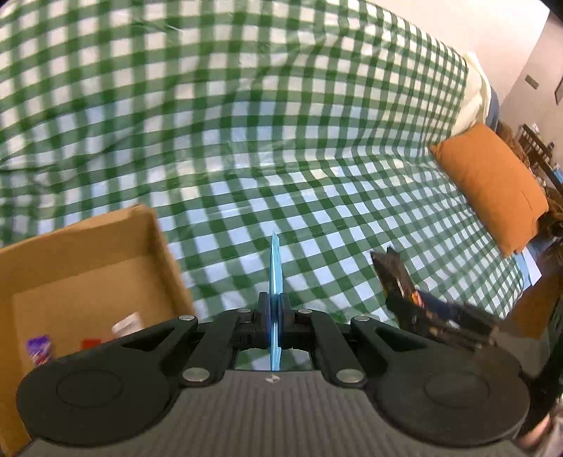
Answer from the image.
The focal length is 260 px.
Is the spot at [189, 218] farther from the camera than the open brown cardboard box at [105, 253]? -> yep
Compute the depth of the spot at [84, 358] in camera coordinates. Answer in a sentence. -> Relative to the camera, the spot at [84, 358] sits at a depth of 5.4 cm.
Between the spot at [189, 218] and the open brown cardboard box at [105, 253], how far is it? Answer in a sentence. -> The segment joining the open brown cardboard box at [105, 253] and the spot at [189, 218] has a length of 17.2 cm.
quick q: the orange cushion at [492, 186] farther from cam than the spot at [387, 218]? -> yep
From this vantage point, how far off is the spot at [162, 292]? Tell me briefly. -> The spot at [162, 292] sits 33.7 cm from the camera.
